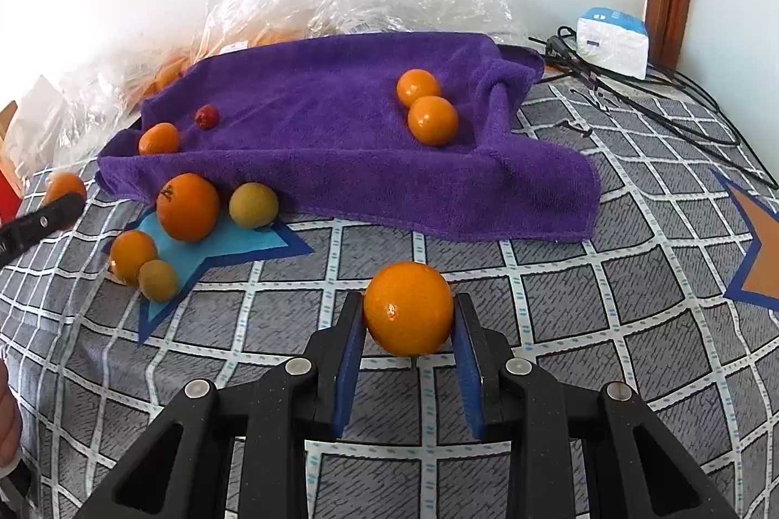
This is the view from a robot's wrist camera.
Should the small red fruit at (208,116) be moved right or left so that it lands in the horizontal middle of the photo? right
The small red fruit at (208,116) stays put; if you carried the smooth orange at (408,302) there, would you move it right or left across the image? left
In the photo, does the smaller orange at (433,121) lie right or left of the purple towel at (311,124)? right
